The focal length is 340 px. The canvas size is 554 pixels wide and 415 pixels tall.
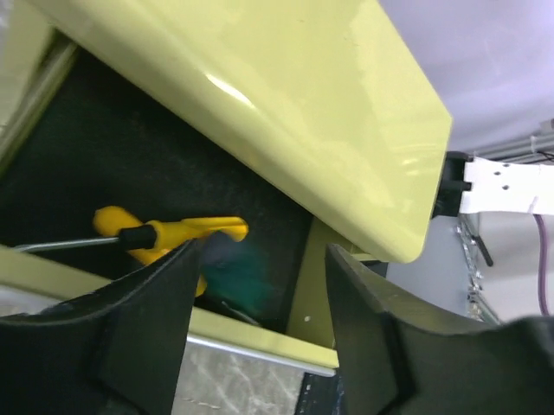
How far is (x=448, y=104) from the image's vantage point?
0.71 m

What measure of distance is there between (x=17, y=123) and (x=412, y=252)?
0.25m

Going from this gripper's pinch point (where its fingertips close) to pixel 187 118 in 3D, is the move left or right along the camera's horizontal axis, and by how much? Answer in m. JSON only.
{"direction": "left", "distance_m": 0.037}

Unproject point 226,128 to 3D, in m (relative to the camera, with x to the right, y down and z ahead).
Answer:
(-0.024, -0.039, 0.164)

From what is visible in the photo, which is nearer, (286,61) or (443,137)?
(286,61)

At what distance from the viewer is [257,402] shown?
0.36 meters

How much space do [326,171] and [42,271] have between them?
0.465ft

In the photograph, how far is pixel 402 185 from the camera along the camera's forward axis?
24.0cm

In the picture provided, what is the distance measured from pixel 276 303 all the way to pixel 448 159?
325mm

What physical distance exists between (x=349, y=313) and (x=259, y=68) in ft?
0.38

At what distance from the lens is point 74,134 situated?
195 mm

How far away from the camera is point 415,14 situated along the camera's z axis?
0.57m

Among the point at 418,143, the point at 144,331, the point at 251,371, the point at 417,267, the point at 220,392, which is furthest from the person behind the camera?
the point at 417,267

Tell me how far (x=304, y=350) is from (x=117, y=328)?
0.18m

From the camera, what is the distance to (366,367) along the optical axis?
0.08m

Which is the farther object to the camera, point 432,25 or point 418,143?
point 432,25

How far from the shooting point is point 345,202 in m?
0.21

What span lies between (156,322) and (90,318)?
0.03m

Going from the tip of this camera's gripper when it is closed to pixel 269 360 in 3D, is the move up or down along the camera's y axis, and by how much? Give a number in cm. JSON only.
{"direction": "down", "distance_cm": 7.7}

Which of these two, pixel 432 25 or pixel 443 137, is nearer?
pixel 443 137

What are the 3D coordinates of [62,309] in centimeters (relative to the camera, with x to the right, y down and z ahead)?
(-4.6, 2.2, 7.3)

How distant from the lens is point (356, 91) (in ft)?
0.68

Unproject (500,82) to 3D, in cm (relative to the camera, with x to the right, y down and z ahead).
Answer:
(42.7, -24.1, 63.5)

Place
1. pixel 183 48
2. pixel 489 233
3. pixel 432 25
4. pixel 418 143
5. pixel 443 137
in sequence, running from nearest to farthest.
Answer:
pixel 183 48 < pixel 418 143 < pixel 443 137 < pixel 432 25 < pixel 489 233

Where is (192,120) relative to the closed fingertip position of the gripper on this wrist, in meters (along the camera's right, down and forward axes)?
(-0.035, -0.061, 0.017)

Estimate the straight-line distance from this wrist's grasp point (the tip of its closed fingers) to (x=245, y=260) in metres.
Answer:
0.12

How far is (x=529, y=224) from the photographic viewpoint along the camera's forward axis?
0.92 metres
